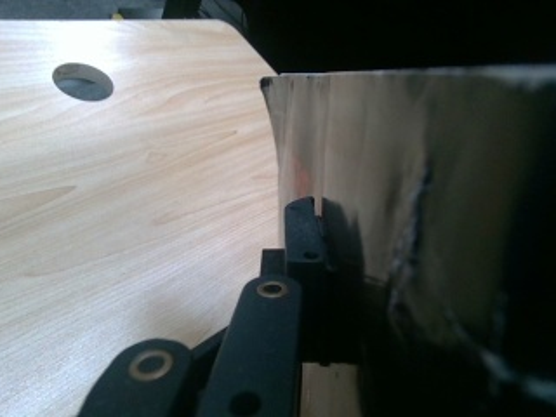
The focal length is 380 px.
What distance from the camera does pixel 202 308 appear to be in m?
0.278

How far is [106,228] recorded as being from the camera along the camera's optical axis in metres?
0.277

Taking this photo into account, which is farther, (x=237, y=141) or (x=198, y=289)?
(x=237, y=141)

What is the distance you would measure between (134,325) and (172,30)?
0.359 m

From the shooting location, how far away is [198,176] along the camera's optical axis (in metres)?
0.346

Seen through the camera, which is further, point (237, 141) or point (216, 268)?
point (237, 141)

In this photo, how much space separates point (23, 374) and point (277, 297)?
0.688 feet

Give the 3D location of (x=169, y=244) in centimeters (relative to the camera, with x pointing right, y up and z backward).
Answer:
(-8.4, -2.8, -29.4)

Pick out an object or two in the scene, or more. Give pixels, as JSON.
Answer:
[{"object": "magazine", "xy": [438, 216]}]

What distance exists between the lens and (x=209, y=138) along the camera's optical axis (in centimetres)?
38.1

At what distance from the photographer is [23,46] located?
33.6 centimetres

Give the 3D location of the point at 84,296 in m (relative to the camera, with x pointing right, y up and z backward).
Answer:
(-0.125, -0.057, -0.245)

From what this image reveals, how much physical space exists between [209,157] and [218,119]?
0.059 m

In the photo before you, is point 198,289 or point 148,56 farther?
point 148,56

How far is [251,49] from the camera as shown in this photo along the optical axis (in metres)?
0.513

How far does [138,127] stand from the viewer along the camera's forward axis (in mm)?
345

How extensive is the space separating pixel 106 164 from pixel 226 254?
122 mm

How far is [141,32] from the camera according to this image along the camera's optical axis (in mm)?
426
